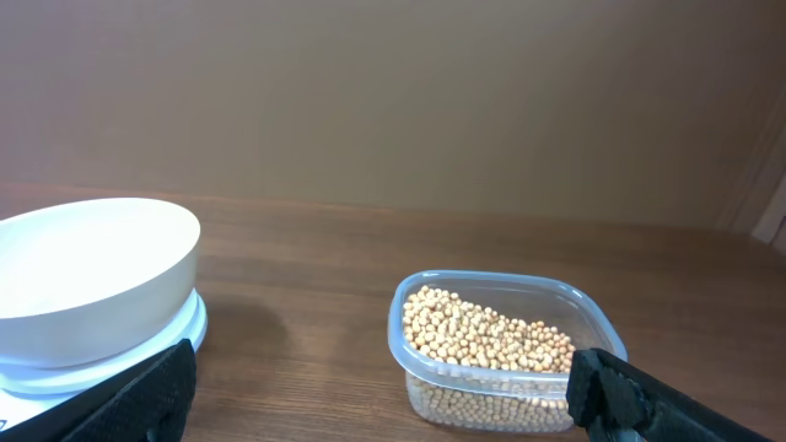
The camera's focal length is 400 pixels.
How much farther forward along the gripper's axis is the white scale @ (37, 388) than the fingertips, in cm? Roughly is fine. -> 12 cm
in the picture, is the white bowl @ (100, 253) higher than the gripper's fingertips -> yes
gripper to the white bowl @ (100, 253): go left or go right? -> left
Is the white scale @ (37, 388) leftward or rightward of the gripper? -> left
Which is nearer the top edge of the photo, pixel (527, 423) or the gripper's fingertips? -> the gripper's fingertips
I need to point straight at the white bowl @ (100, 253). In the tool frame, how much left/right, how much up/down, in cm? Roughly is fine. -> 27 cm left and 11 cm down
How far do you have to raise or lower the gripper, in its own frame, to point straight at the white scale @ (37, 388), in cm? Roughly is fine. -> 14 cm down
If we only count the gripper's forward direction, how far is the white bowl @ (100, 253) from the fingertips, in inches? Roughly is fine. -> 10 in
